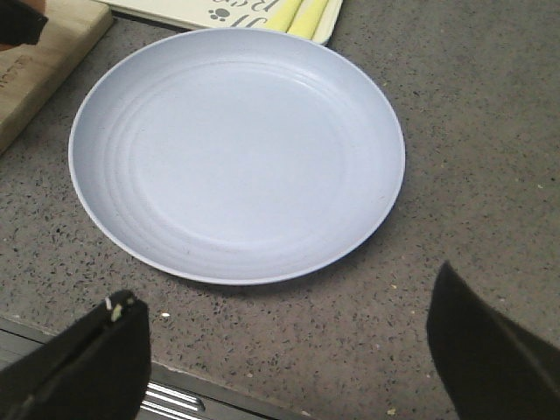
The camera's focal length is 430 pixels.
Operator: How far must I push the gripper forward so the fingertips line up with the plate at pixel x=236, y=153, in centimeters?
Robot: 21.5 centimeters
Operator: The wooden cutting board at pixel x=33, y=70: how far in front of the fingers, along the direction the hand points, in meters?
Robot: 0.252 meters
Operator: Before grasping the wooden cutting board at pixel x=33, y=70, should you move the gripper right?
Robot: no
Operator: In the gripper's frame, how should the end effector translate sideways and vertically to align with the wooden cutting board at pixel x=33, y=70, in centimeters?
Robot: left: 19.4 centimeters, then up: 4.7 centimeters
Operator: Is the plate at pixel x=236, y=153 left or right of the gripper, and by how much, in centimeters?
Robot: left: 3.5 centimeters
